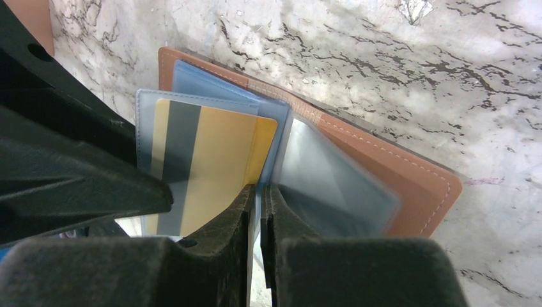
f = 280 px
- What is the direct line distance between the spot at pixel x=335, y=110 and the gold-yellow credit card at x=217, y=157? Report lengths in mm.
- Best guess: 61 millimetres.
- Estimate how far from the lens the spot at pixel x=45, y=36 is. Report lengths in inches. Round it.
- Somewhere near 11 inches.
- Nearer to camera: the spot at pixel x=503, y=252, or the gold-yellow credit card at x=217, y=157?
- Closer: the spot at pixel x=503, y=252
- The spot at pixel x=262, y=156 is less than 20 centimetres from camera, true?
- Yes.
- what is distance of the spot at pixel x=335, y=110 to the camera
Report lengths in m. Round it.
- Close to 0.12 metres.
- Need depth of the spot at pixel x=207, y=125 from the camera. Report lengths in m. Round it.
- Approximately 0.13 metres.
